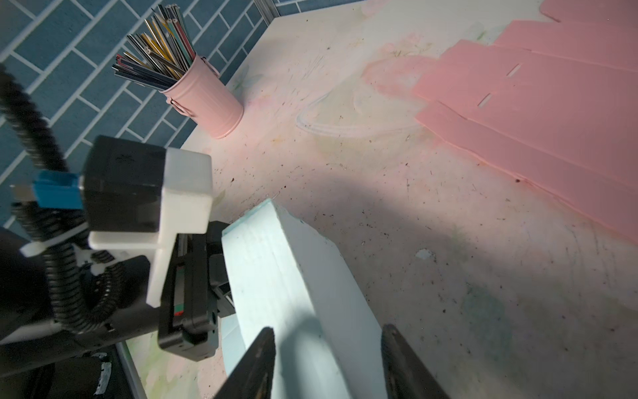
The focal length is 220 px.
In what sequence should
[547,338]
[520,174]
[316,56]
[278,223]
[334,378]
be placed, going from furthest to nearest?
[316,56]
[520,174]
[547,338]
[278,223]
[334,378]

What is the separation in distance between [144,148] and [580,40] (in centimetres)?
40.0

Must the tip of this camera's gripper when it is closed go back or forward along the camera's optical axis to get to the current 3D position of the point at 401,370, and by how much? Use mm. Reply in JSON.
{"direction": "back", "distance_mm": 25}

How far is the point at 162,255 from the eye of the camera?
0.118 meters

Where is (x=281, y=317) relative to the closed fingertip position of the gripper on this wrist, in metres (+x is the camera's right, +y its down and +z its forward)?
(-0.019, -0.002, 0.013)

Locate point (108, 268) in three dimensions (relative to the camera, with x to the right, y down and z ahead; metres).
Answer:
(-0.135, 0.035, 0.140)

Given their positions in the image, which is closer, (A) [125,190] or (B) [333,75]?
(A) [125,190]

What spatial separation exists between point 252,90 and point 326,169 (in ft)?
1.025

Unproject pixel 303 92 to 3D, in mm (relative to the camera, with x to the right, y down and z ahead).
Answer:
(-38, -199, 411)

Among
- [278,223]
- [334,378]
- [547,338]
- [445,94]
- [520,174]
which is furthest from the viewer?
[445,94]

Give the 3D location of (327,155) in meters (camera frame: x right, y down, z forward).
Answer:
(0.005, -0.071, 0.322)

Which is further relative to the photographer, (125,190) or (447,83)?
(447,83)

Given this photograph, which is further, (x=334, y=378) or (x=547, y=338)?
(x=547, y=338)

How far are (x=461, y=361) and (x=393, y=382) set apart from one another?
140 mm

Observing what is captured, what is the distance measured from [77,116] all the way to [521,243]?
0.711 meters

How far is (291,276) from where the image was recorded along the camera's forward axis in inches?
4.47

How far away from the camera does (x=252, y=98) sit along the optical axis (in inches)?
19.08

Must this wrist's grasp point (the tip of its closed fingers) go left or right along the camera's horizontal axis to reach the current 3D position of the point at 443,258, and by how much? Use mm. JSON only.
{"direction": "right", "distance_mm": 111}

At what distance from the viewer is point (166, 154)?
10.9cm

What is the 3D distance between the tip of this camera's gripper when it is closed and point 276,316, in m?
0.026

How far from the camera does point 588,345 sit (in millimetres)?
151

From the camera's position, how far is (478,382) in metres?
0.166

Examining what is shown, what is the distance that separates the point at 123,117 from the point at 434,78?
1.985 feet

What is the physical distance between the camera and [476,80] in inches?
10.54

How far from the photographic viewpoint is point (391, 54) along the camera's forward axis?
0.352 metres

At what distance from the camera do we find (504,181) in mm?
214

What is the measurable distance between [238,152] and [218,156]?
0.180 ft
